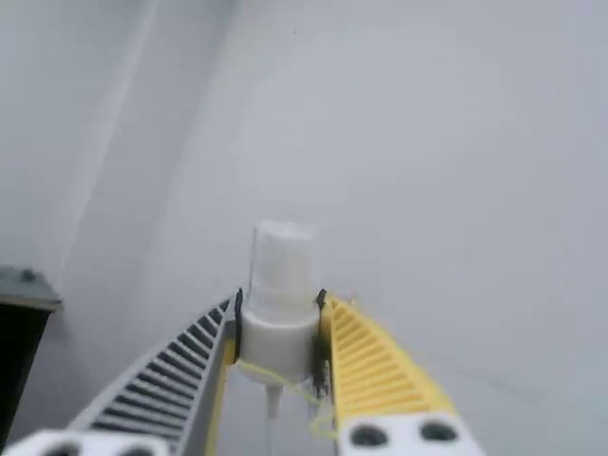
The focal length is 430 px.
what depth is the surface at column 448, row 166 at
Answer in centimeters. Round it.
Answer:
56 centimeters
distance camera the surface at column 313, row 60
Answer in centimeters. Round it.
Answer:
75 centimeters
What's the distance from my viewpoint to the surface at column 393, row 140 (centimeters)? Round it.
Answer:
62 centimeters
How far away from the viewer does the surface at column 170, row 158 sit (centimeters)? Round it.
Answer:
96 centimeters
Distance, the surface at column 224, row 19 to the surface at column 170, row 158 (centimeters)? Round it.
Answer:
32 centimeters
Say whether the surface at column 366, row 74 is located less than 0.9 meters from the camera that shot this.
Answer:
yes
